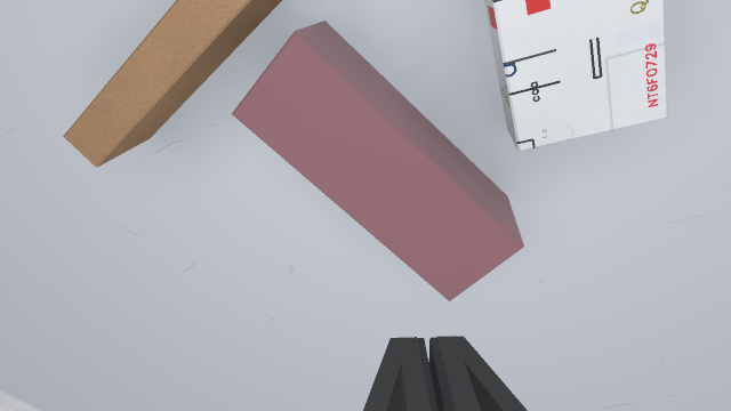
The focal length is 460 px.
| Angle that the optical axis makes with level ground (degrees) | 63 |
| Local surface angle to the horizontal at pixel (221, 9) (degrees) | 0 |
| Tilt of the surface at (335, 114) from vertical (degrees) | 90 |
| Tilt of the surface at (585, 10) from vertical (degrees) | 90 |
